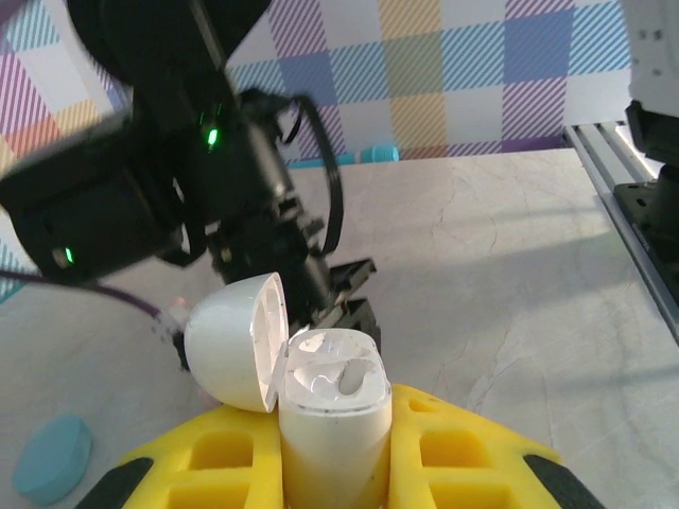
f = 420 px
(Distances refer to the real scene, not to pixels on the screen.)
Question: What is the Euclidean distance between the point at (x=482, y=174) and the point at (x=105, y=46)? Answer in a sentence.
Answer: From the point at (x=482, y=174) to the point at (x=105, y=46) it is 50.3 centimeters.

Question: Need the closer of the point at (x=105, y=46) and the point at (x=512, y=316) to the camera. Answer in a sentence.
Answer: Depth-wise, of the point at (x=105, y=46) and the point at (x=512, y=316), the nearer is the point at (x=105, y=46).

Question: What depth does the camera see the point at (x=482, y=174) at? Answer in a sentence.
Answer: From where the picture was taken, the point at (x=482, y=174) is about 56.2 centimeters away.

